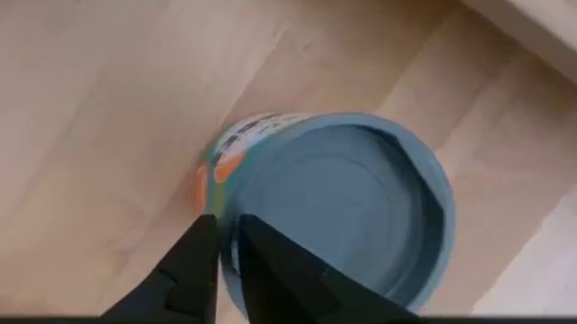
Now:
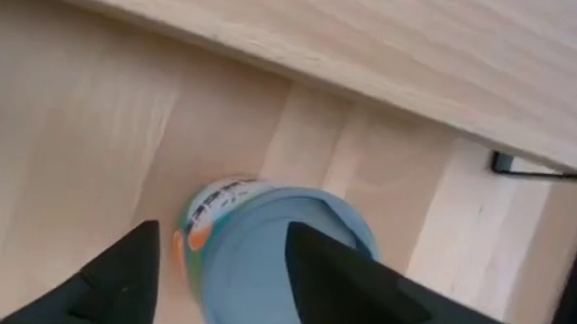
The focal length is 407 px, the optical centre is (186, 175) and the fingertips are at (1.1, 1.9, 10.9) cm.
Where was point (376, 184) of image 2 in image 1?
[494, 172]
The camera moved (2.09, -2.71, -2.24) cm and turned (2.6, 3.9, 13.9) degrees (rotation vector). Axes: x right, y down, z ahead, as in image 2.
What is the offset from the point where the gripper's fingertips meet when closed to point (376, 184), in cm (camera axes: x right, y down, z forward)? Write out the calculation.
In image 1: (494, 172)
Lens distortion: small
Corrected for the turn = (494, 172) rotated by (-2.6, -3.9, -13.9) degrees = (445, 123)
Parallax in x = 445 - 376 = 69 px
Pixels from centre = 445 - 186 = 259 px
Depth = (focal length * move right - pixels from centre * move ahead) / parallax = (407 * 2.09 - 259 * (-2.24)) / 69 = (850.63 - (-580.16)) / 69 = 1430.79 / 69 = 20.7 cm
Right of the camera = (x - centre x) * depth / focal length = (376 - 186) * 20.7 / 407 = 9.7 cm
Down from the camera = (y - centre y) * depth / focal length = (184 - 175) * 20.7 / 407 = 0.5 cm
Offset = (right, down, depth) - fingertips = (9.7, 0.5, 20.7) - (1.1, 1.9, 10.9) = (8.6, -1.4, 9.8) cm
Between the fingers? no
